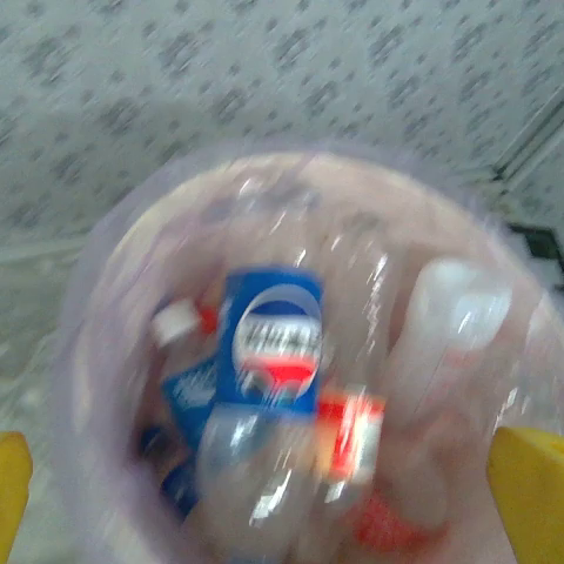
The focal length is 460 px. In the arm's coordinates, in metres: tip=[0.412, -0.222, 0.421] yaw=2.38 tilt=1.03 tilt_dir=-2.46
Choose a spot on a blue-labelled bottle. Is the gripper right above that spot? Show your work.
Blue-labelled bottle: at (274, 341)
Spot straight below the gripper: (172, 548)
Error right in the picture ≈ 0.032 m
Error up in the picture ≈ 0.082 m
Picture right, in the arm's axes = (cos(yaw), sin(yaw)) = (cos(2.38), sin(2.38)) = (-0.724, 0.690)
Picture up, in the arm's axes = (-sin(yaw), cos(yaw)) = (-0.690, -0.724)
Move = error right × picture right + error up × picture up = 0.032 × (-0.724, 0.690) + 0.082 × (-0.690, -0.724) = (-0.080, -0.037) m
Goal = tip + move = (0.412, -0.222) + (-0.080, -0.037) = (0.332, -0.259) m
Distance to move = √((-0.080)² + (-0.037)²) = 0.088 m
Lined up (within 0.02 m)? 0.088 ≥ 0.02, so no
